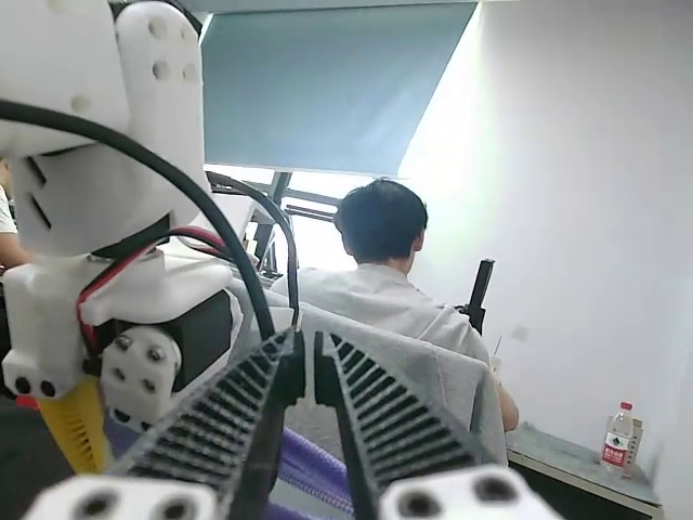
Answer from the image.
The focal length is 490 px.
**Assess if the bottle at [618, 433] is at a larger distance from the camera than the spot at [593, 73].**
No.

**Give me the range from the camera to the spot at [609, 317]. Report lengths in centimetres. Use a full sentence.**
Along the camera's viewing axis, the spot at [609, 317] is 176.6 cm out.

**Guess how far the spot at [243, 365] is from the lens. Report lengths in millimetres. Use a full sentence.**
Looking through the camera, the spot at [243, 365] is about 112 mm away.

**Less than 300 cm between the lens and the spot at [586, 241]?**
Yes.

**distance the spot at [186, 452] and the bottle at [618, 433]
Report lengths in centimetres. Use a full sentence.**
distance from the spot at [186, 452] to the bottle at [618, 433] is roughly 170.7 cm

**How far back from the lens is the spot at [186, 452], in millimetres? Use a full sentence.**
The spot at [186, 452] is at a depth of 86 mm.

